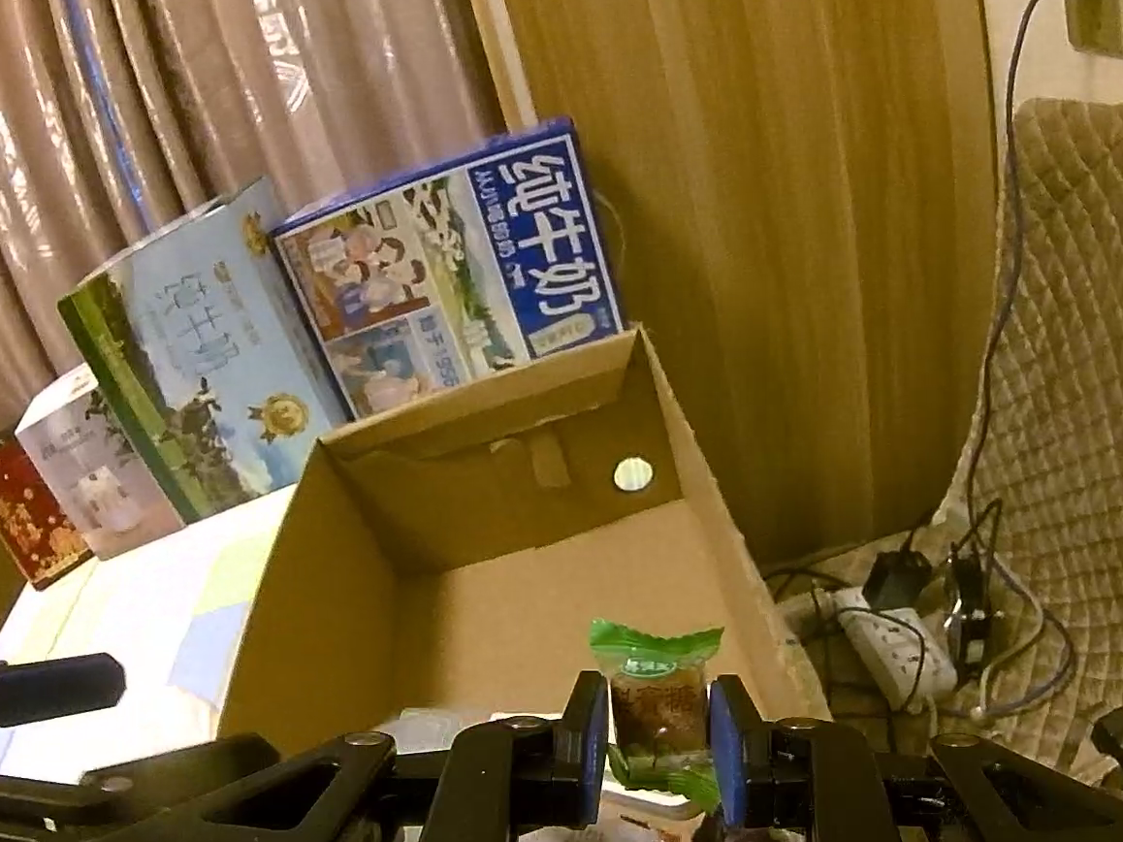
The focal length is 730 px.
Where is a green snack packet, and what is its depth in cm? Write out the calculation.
Pixel: (657, 676)
Edge pixels: (645, 780), (656, 636)
Size in the image = √((656 - 645)² + (780 - 636)²) = 144 px
Physical size ≈ 2.9 cm
Depth = focal length · physical size / size in the image = 730 · 2.9 / 144 = 14.7 cm
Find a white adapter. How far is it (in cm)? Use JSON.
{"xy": [899, 659], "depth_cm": 70.2}
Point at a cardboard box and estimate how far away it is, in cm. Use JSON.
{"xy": [457, 535], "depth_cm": 47.0}
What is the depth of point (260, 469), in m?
0.62
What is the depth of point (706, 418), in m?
0.84
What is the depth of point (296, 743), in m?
0.29
